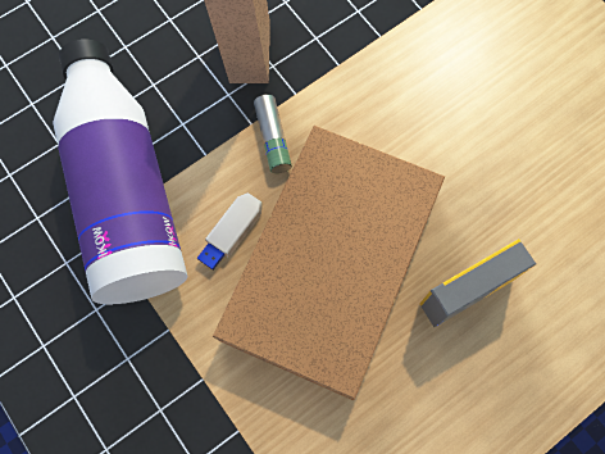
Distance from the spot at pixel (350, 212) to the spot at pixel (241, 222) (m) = 0.07m
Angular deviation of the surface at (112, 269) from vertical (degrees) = 77 deg
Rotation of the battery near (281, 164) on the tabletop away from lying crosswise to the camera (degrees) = 77 deg
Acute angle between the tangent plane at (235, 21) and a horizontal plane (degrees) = 90 deg
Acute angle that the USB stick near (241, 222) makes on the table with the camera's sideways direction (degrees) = 55 deg
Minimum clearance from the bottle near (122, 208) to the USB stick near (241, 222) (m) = 0.01m
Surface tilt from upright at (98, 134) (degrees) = 82 deg
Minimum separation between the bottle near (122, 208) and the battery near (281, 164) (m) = 0.07m
